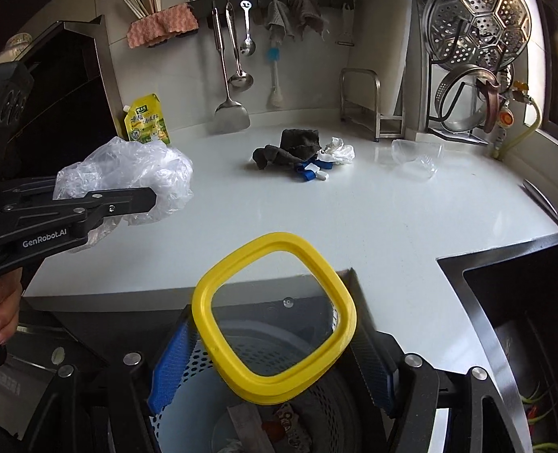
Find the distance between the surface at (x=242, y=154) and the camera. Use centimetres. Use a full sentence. Measured from the camera, the surface at (x=242, y=154) is 50.0 centimeters away.
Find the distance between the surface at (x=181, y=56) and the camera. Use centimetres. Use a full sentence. Measured from the camera, the surface at (x=181, y=56) is 54.6 centimeters away.
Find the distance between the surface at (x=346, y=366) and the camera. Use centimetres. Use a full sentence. Measured from the camera, the surface at (x=346, y=366) is 22.3 centimeters away.
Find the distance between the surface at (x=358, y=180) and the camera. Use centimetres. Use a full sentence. Measured from the camera, the surface at (x=358, y=180) is 36.3 centimeters away.
